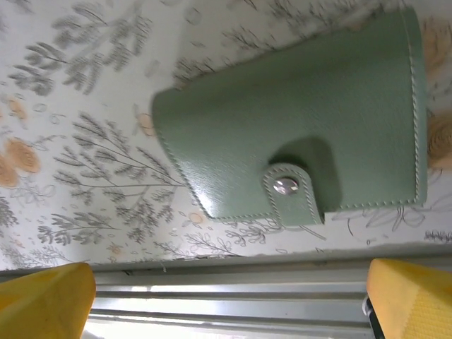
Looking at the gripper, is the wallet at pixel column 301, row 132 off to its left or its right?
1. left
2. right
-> 2
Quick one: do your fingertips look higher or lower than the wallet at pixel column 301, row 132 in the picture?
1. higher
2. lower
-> 2
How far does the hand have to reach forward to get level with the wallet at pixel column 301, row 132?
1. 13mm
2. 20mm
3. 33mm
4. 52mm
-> 3
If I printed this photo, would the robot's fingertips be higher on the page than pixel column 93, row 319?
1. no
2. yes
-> 2
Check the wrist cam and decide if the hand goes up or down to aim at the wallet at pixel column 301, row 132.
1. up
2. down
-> 1
